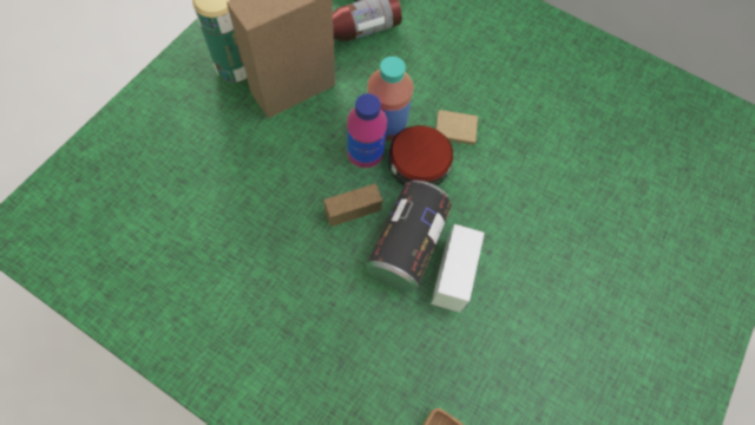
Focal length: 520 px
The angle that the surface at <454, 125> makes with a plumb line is 90°.
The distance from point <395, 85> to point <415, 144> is 8.7 cm.
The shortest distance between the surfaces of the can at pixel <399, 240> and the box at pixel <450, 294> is 1.1 cm.
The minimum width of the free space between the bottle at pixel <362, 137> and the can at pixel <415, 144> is 0.8 cm.
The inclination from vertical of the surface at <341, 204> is 90°.
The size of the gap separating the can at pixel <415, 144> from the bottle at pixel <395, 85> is 0.6 cm.
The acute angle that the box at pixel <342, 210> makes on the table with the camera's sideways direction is 21°.
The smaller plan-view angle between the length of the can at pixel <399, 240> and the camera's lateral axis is 66°.
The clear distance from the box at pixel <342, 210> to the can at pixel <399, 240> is 1.6 cm.
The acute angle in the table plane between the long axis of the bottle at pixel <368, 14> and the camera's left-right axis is 24°.
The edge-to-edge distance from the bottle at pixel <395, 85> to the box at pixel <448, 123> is 4.2 cm.
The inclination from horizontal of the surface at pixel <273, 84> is 90°.
